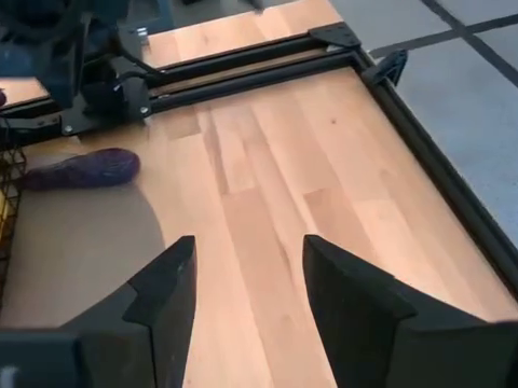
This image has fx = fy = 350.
which way should the purple eggplant move sideways to be horizontally centered in the image? one word please. Answer: Right.
Is the width of the purple eggplant greater than 5 cm? Answer: No.
